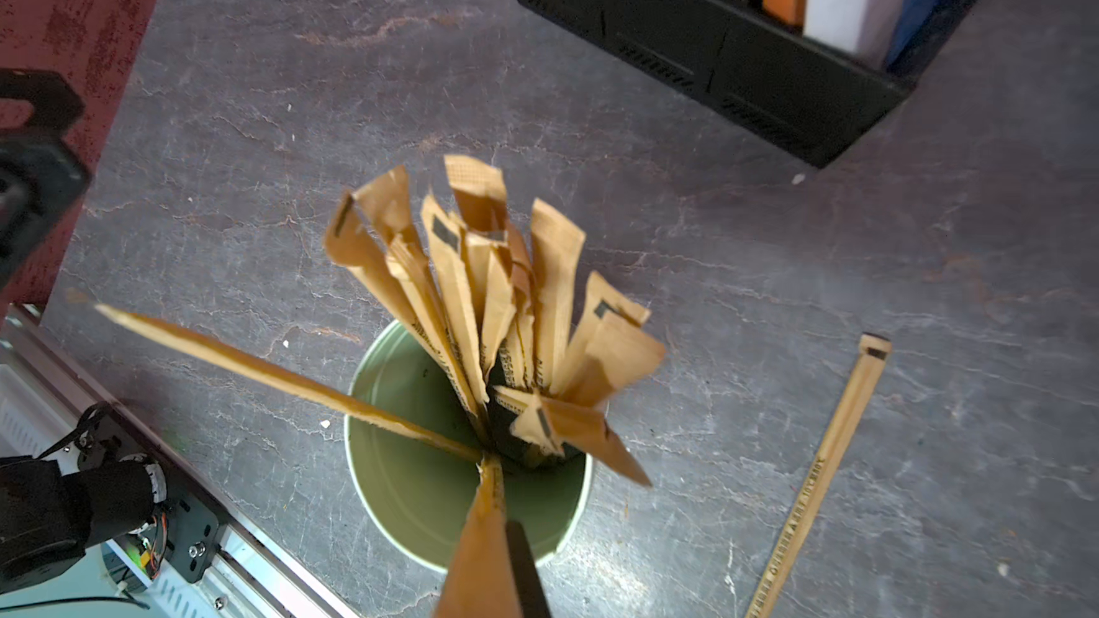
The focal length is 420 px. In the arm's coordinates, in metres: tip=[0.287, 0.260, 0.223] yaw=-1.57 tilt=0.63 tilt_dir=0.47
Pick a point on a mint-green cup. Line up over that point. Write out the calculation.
Mint-green cup: pixel (415, 484)
Going straight down, the gripper lands at: (595, 414)
Gap right in the picture ≈ -0.074 m
Gap up in the picture ≈ -0.018 m
Picture right, in the arm's axes = (cos(yaw), sin(yaw)) = (cos(-1.57), sin(-1.57)) = (0.001, -1.000)
Picture up, in the arm's axes = (-sin(yaw), cos(yaw)) = (1.000, 0.001)
Move = gap right × picture right + gap up × picture up = -0.074 × (0.001, -1.000) + (-0.018) × (1.000, 0.001) = (-0.018, 0.074) m
New position = tip + move = (0.287, 0.260) + (-0.018, 0.074) = (0.269, 0.334) m
Length of the move = √((-0.018)² + 0.074²) = 0.076 m
Already lined up (within 0.02 m)? 0.076 ≥ 0.02, so no
